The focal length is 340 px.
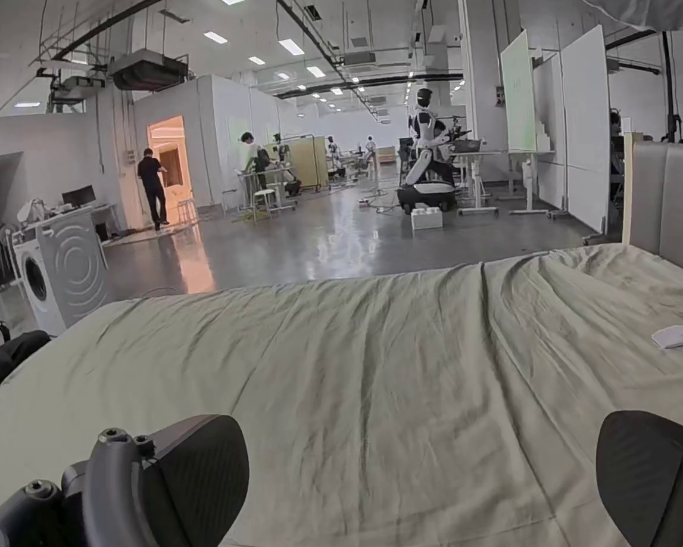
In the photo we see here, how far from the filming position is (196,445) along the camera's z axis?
0.287 feet

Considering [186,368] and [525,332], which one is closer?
[525,332]

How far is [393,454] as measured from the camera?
0.39 meters

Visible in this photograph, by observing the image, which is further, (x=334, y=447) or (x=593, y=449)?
(x=334, y=447)

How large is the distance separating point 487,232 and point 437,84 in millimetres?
5170

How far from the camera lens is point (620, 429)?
7.2 centimetres

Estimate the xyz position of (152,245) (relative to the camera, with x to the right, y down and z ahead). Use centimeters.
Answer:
(-323.3, -42.1, 526.6)

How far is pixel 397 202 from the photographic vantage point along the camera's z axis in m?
4.91

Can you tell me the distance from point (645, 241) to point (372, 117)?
7.03 m

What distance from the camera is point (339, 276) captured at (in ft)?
8.29

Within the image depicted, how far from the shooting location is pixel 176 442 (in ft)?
0.27

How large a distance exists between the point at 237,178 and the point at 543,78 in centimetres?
611.8

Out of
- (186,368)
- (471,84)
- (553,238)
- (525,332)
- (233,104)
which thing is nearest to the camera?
(525,332)

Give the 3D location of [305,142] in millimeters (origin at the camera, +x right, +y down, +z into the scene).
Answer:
(-864, -2803, 7045)

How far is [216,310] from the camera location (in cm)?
94.0

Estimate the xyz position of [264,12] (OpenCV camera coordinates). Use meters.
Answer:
(-1.971, -5.387, 5.735)

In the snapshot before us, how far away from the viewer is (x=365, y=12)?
6281 mm

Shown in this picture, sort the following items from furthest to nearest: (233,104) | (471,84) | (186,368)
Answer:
(233,104)
(471,84)
(186,368)

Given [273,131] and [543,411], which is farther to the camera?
[273,131]

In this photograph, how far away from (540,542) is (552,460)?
4.44 inches

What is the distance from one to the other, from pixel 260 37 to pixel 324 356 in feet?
26.79

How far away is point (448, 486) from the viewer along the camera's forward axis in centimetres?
32.5

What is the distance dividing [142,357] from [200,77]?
7450 mm
